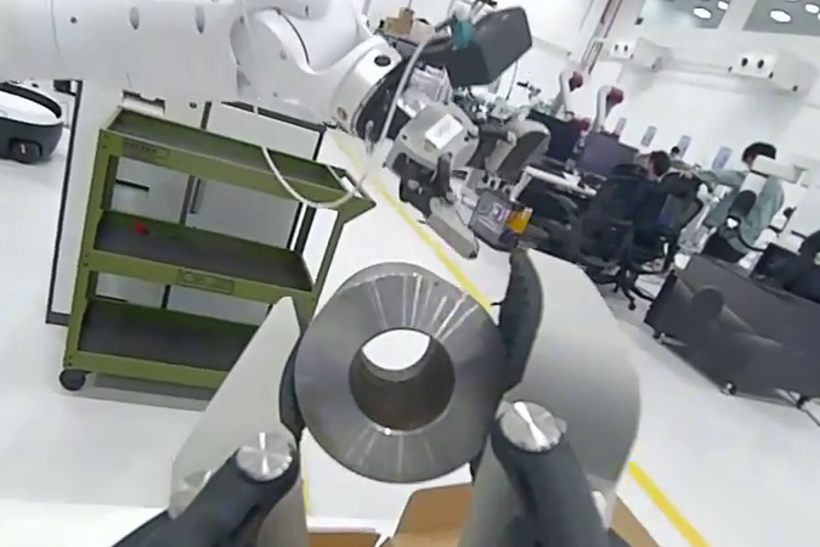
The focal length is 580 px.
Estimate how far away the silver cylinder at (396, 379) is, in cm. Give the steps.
Real span ≈ 4.0 cm
Opposite edges: (363, 476), (433, 275)
Span in pixels = √((433 - 363)² + (476 - 275)²) = 213 px
Distance = focal length · real span / span in pixels = 580 · 4.0 / 213 = 10.9 cm
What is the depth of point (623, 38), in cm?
643.5
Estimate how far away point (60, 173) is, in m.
2.927
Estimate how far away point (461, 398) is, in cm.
11.0
